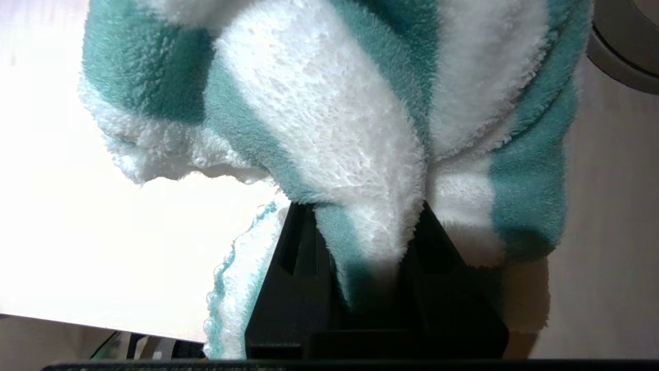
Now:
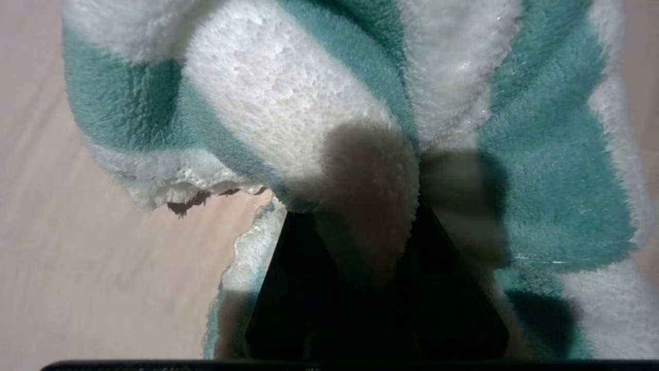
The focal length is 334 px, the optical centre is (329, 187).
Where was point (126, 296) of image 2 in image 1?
[94, 235]
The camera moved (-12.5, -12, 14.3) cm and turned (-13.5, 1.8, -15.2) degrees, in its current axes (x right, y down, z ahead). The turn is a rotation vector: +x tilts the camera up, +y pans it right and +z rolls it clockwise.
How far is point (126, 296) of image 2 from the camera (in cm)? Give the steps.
Same point in image 1: (94, 235)
Lens distortion: small
With the camera's turn undone = (94, 235) rotated by (13.5, -1.8, 15.2) degrees = (80, 90)
Parallax in y = 90 - 296 = -206 px
Pixels from centre = 90 - 187 = -97 px
Depth = (focal length * move down - pixels from centre * move ahead) / parallax = (334 * (-12) - (-97) * 14.3) / (-206) = (-4008 - (-1387.1)) / (-206) = -2620.9 / (-206) = 12.7 cm
